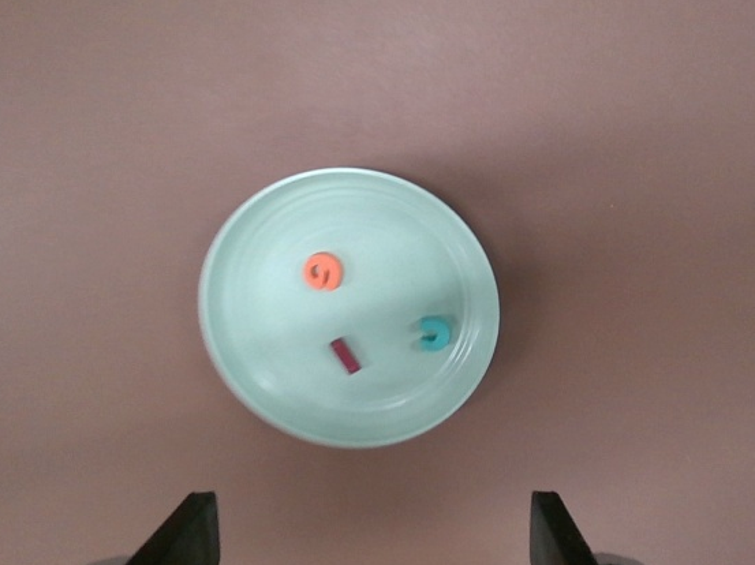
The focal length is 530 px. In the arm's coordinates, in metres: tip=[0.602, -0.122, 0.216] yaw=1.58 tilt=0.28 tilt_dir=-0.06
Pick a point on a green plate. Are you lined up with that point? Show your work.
Green plate: pixel (412, 259)
Going straight down, the gripper lands at: (400, 282)
Error right in the image ≈ 0.009 m
Error up in the image ≈ 0.016 m
Image right, in the arm's axes = (cos(yaw), sin(yaw)) = (cos(1.58), sin(1.58)) = (-0.009, 1.000)
Image up, in the arm's axes = (-sin(yaw), cos(yaw)) = (-1.000, -0.009)
Move = error right × image right + error up × image up = 0.009 × (-0.009, 1.000) + 0.016 × (-1.000, -0.009) = (-0.016, 0.009) m
Target = tip + move = (0.602, -0.122) + (-0.016, 0.009) = (0.586, -0.113) m
Length of the move = √((-0.016)² + 0.009²) = 0.018 m
Lined up (within 0.02 m)? 0.018 < 0.02, so yes
